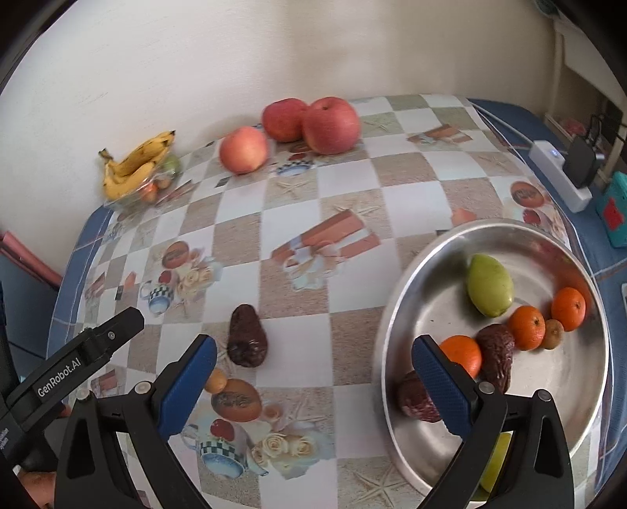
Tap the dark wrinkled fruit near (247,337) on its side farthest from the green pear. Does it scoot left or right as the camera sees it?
right

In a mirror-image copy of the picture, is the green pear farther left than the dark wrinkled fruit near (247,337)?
yes

